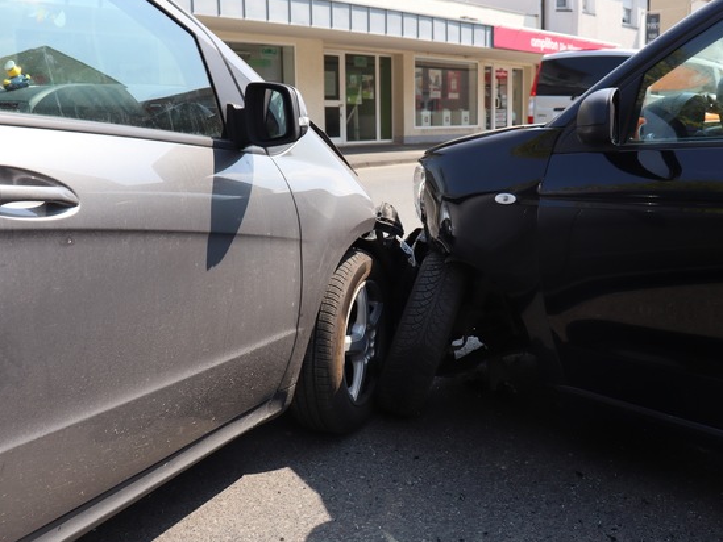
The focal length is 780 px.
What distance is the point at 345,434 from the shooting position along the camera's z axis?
126 inches

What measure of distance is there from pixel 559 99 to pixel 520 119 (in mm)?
19264

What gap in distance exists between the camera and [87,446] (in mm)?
1867

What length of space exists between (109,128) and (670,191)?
1.66 meters

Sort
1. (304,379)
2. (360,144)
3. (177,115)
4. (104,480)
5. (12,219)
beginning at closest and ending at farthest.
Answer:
(12,219)
(104,480)
(177,115)
(304,379)
(360,144)

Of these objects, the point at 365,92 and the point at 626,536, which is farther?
the point at 365,92

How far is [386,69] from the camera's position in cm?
2378

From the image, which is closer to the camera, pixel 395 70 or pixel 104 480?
pixel 104 480

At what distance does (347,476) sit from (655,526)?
1.07m

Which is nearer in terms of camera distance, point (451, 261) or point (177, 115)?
point (177, 115)

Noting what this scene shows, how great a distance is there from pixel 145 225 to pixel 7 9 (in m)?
0.65

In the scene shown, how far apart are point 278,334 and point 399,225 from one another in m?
1.26

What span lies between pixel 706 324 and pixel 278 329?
1.34 meters

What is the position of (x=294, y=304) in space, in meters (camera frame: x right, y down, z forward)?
(-0.23, 0.12, 2.67)

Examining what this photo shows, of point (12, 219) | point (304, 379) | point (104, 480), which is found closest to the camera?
point (12, 219)

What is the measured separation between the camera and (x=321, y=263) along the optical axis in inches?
112

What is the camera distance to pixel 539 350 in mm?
2846

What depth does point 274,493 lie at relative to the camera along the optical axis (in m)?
2.77

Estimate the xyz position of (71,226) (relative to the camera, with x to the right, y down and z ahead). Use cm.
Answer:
(-66, -10, 177)

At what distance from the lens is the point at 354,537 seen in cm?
250

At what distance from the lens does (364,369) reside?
3.33 metres

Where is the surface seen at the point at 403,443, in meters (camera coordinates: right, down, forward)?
(0.17, 0.70, 3.17)

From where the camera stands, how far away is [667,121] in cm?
259
